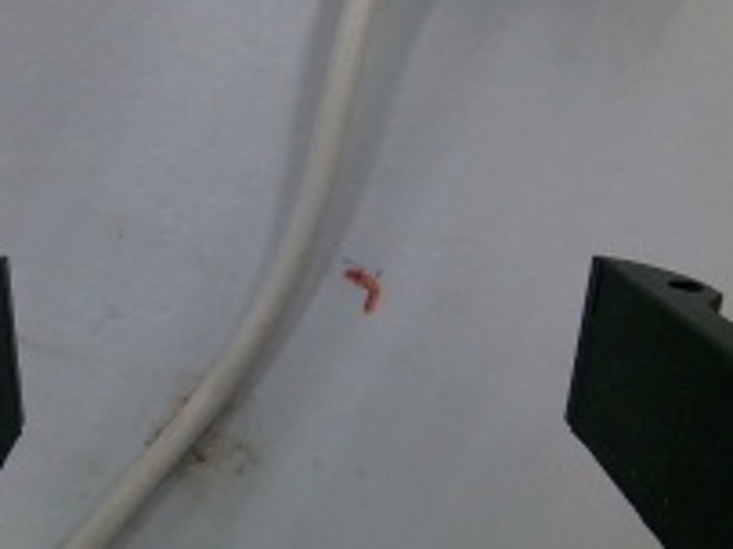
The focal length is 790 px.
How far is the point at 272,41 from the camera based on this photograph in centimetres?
17.4

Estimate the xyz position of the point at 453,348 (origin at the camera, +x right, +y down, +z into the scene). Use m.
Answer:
(0.019, 0.018, 0.192)

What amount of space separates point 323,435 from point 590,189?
0.08 m

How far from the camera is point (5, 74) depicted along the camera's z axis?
6.45 inches

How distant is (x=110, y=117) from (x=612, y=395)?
119mm

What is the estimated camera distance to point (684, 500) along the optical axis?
0.09 metres

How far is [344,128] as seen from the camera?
17.1 centimetres

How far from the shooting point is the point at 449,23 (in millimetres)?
180

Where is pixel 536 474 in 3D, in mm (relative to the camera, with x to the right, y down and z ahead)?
(40, 49, 200)

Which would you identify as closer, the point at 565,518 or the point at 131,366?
the point at 131,366

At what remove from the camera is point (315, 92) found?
0.18 metres

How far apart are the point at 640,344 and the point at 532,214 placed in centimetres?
9.0

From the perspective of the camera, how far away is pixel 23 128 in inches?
6.54

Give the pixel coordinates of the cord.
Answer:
(258,312)

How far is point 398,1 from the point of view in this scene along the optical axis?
177 millimetres

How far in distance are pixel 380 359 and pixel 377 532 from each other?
44 mm

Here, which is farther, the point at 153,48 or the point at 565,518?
the point at 565,518
